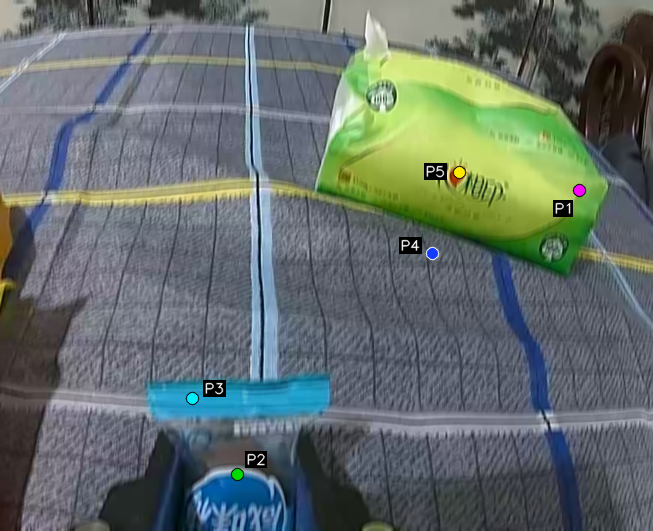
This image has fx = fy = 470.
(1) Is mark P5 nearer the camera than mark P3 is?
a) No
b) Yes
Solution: a
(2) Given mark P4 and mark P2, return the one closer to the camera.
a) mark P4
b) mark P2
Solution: b
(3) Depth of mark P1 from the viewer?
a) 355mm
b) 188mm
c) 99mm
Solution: b
